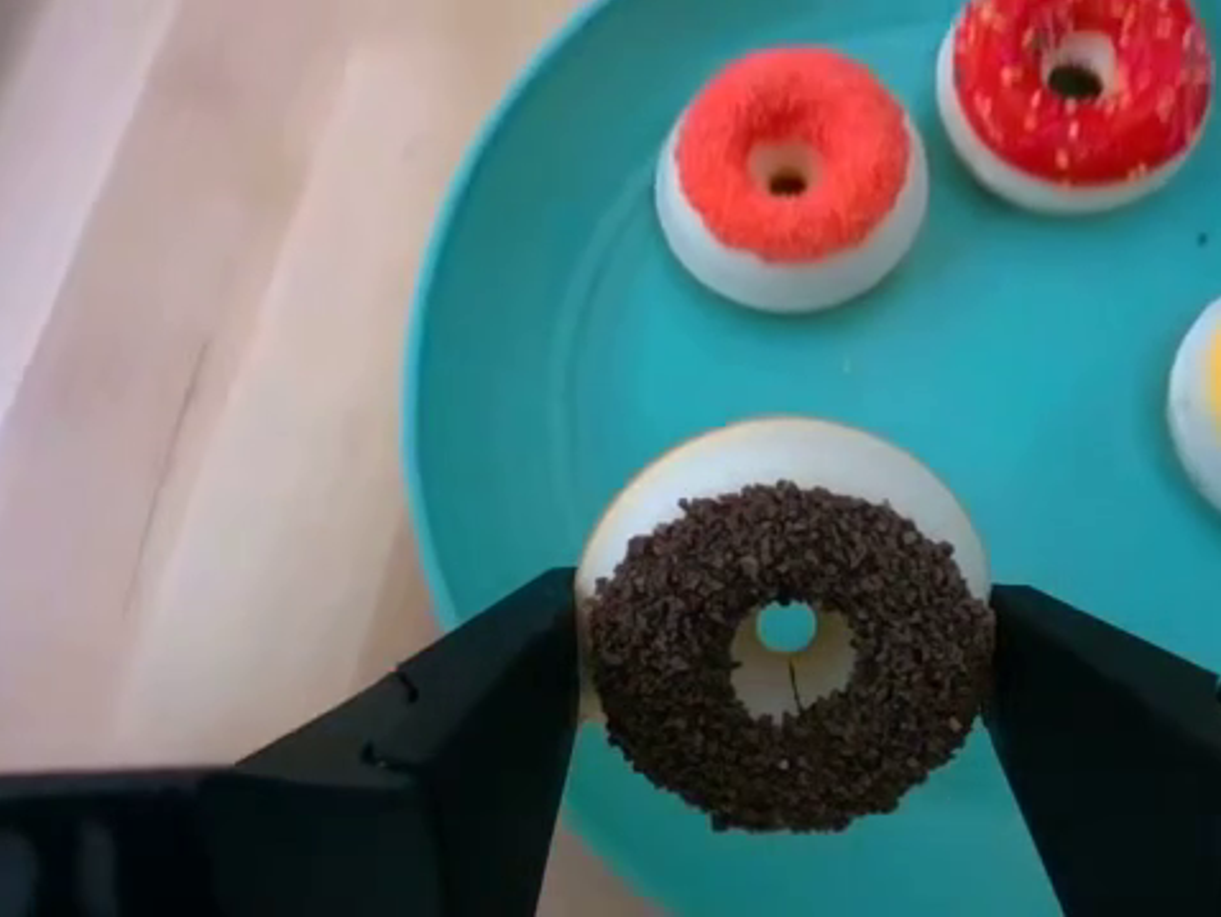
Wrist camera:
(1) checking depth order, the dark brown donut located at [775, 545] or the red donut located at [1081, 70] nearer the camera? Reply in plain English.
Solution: Between the red donut located at [1081, 70] and the dark brown donut located at [775, 545], the nearer to the camera turns out to be the dark brown donut.
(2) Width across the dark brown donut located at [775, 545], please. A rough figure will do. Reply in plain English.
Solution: The estimated width of the dark brown donut located at [775, 545] is 4 centimetres.
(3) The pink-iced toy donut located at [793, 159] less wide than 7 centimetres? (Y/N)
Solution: Y.
